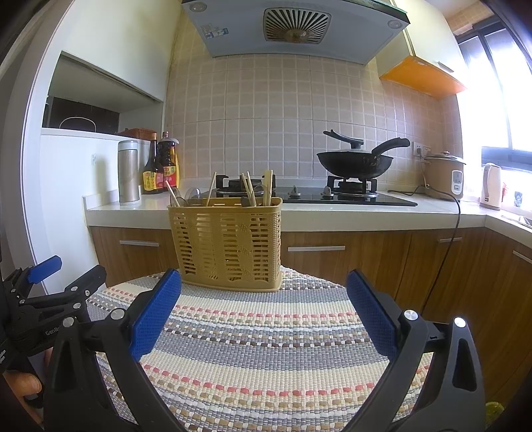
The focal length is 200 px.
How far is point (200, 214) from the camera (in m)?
0.297
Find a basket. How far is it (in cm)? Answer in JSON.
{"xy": [228, 245], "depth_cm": 30.7}
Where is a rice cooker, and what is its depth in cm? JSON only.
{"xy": [438, 176], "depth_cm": 75.4}
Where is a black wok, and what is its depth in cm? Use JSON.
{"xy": [355, 162], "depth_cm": 62.7}
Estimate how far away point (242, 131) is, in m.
0.967
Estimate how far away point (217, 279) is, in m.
0.326
